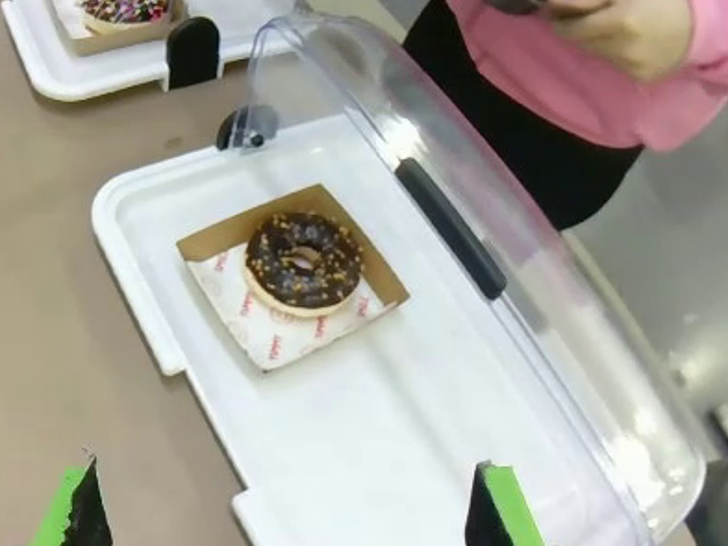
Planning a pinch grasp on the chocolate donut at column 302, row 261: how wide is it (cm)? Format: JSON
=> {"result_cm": 9.1}
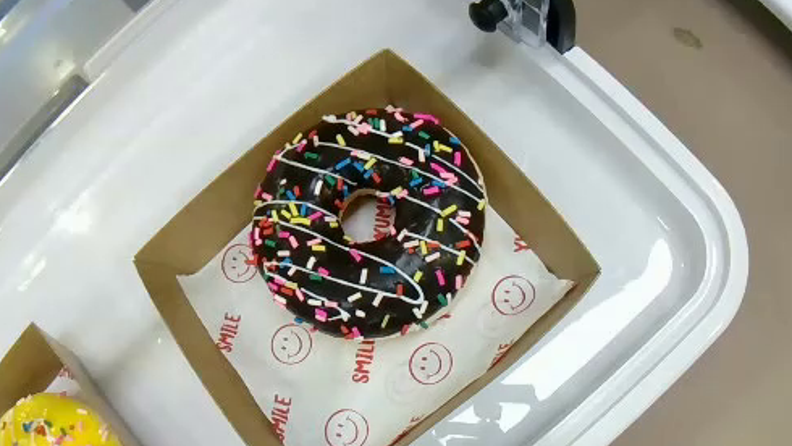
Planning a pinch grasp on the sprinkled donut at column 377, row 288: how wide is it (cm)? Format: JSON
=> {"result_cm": 8.8}
